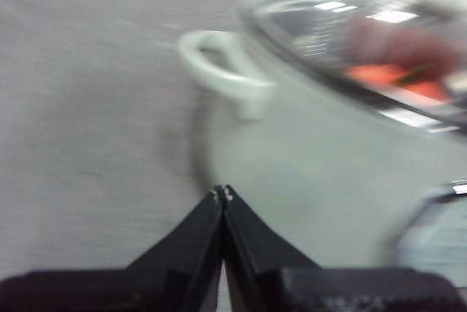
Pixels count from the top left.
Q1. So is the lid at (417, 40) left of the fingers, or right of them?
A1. Right.

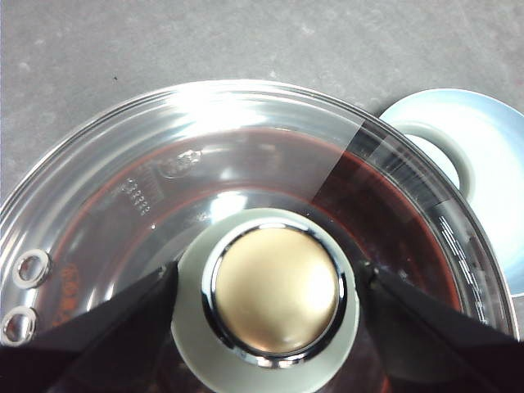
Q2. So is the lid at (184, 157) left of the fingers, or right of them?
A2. Left.

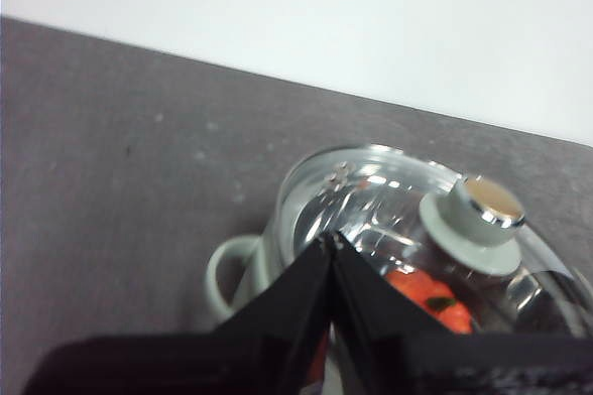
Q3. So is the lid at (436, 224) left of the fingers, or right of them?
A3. Right.

